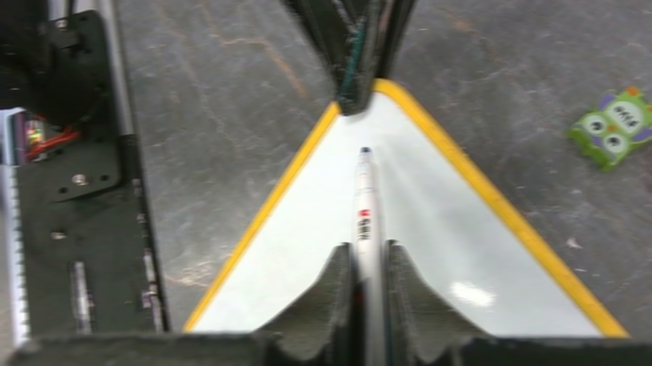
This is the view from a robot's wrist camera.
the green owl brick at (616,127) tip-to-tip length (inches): 3
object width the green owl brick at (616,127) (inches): 2
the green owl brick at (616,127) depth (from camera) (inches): 15
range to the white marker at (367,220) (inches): 6
